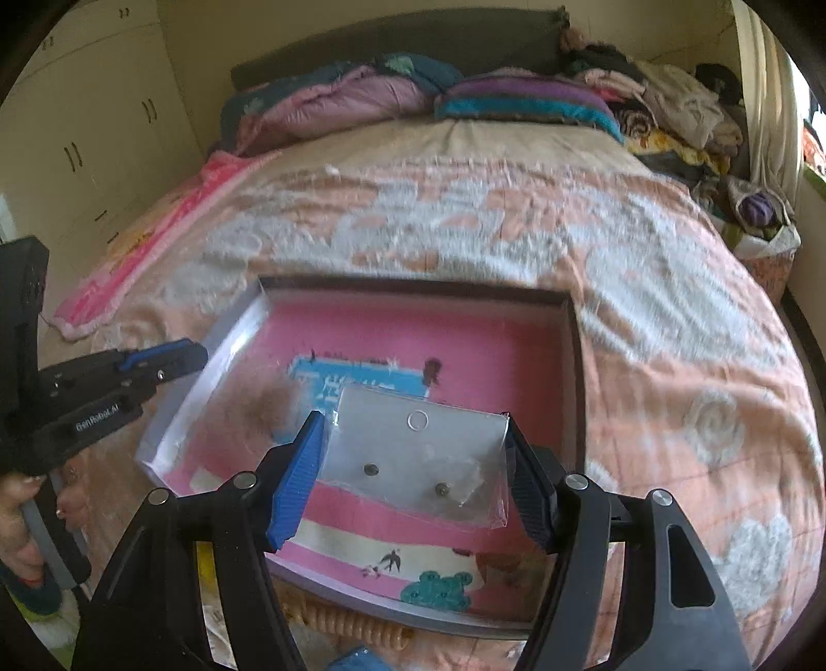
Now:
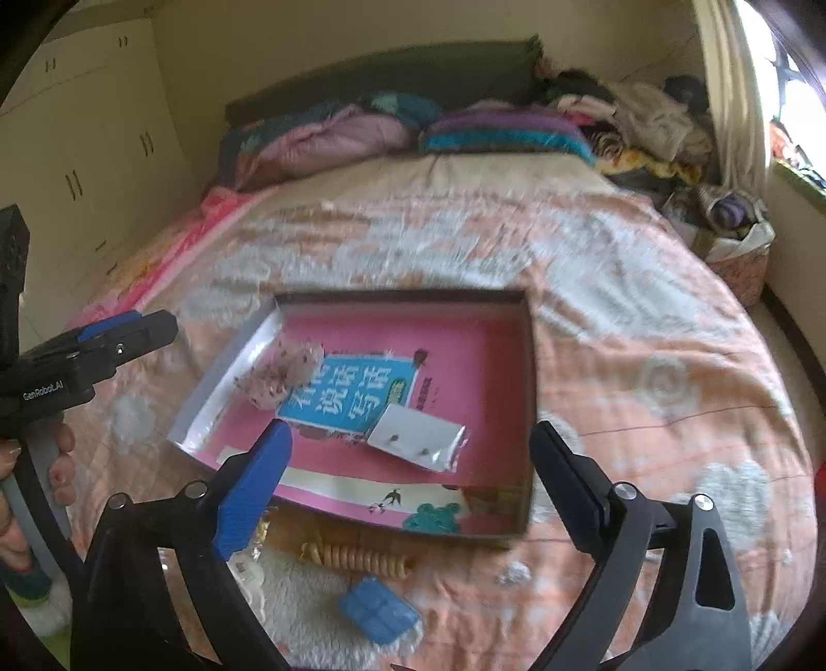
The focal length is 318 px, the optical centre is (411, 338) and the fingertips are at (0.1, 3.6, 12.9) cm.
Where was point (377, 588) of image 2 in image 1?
[367, 661]
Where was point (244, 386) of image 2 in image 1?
[221, 393]
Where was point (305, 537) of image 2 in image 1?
[286, 597]
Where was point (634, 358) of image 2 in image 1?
[685, 389]
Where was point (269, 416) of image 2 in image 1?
[247, 437]
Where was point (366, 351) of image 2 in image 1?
[365, 357]
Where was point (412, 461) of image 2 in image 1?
[417, 513]
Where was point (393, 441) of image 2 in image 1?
[395, 483]
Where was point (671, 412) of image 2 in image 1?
[716, 457]
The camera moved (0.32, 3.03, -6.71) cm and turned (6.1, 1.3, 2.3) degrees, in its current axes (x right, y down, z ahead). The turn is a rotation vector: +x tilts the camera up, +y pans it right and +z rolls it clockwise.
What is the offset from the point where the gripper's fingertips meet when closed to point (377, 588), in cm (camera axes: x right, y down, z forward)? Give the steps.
Same point in image 1: (367, 661)
Lens distortion: too large to triangulate
Depth ≈ 14.4 cm
Right of the camera ≈ -2.0 cm
Down from the camera ≈ 14.8 cm
Offset = (right, down, depth) - fingertips = (-2.0, 14.8, 14.4) - (0.1, 3.6, 12.9) = (-2.1, 11.2, 1.5) cm
Would the fingertips close on that exact spot? no
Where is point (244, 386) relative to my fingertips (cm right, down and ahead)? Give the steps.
Same point in image 1: (221, 393)
Lens distortion: too large to triangulate
Depth ≈ 26.8 cm
Right of the camera ≈ -15.7 cm
Down from the camera ≈ 4.5 cm
Offset = (right, down, depth) - fingertips = (-15.7, 4.5, 26.8) - (0.1, 3.6, 12.9) = (-15.8, 0.9, 13.9) cm
Would the fingertips close on that exact spot? no
